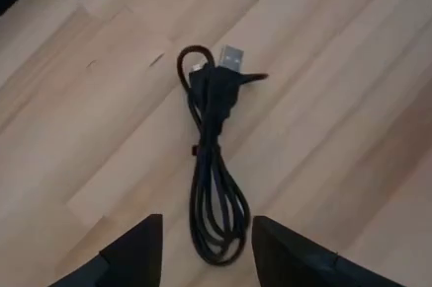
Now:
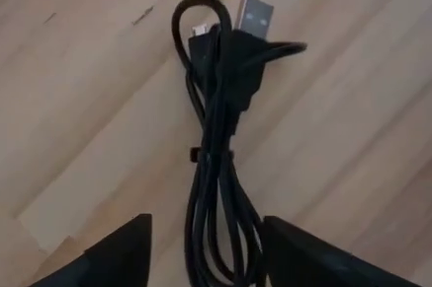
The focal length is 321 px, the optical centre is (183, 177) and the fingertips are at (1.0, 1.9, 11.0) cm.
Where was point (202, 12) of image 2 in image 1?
[196, 56]
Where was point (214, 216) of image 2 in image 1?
[209, 194]
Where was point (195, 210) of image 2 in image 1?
[196, 192]
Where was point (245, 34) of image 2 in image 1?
[225, 68]
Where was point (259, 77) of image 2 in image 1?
[235, 94]
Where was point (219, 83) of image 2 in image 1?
[209, 100]
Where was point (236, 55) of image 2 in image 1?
[219, 82]
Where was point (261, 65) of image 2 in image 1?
[236, 87]
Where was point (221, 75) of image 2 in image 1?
[210, 95]
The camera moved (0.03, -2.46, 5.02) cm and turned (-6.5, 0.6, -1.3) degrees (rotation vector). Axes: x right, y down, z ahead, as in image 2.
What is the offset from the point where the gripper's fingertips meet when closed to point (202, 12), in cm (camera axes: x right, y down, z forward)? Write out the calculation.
In image 1: (196, 56)
Lens distortion: small
With the camera's turn undone = (196, 56) rotated by (6.5, -0.6, 1.3) degrees = (197, 13)
Disparity in x = 197 - 202 = -5 px, too small to triangulate
Depth ~ 13.9 cm
Right of the camera = (x - centre x) * depth / focal length = (202 - 183) * 13.9 / 321 = 0.8 cm
Down from the camera = (y - centre y) * depth / focal length = (12 - 177) * 13.9 / 321 = -7.1 cm
Offset = (right, down, depth) - fingertips = (0.8, -7.1, 13.9) - (1.0, 1.9, 11.0) = (-0.2, -9.0, 2.9) cm
If I closed now, would that point be between the fingertips? no
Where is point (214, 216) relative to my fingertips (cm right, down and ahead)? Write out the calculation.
In image 1: (209, 194)
Lens distortion: small
With the camera's turn undone = (209, 194) rotated by (6.5, -0.6, 1.3) degrees = (206, 158)
Disparity in y = 158 - 216 = -58 px
Pixels from centre = 158 - 177 = -19 px
Depth = (focal length * move down - pixels from centre * move ahead) / disparity = (321 * (-2.46) - (-19) * 5.02) / (-58) = (-789.66 - (-95.38)) / (-58) = -694.28 / (-58) = 12.0 cm
Right of the camera = (x - centre x) * depth / focal length = (214 - 183) * 12.0 / 321 = 1.2 cm
Down from the camera = (y - centre y) * depth / focal length = (216 - 177) * 12.0 / 321 = 1.5 cm
Offset = (right, down, depth) - fingertips = (1.2, 1.5, 12.0) - (1.0, 1.9, 11.0) = (0.2, -0.4, 1.0) cm
If I closed now, would that point be between the fingertips? maybe
